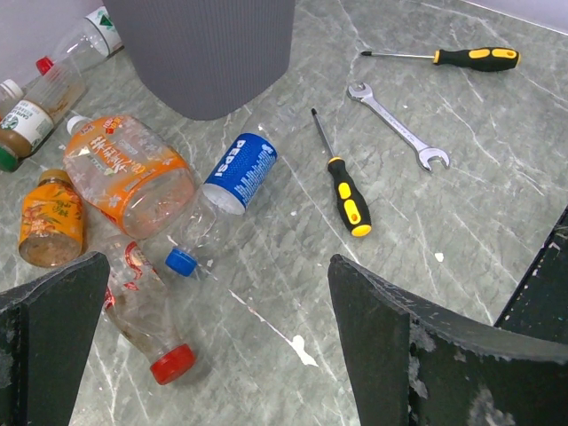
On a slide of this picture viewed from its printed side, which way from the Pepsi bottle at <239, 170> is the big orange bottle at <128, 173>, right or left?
left

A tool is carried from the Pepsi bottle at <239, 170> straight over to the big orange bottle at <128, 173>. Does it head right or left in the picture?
left

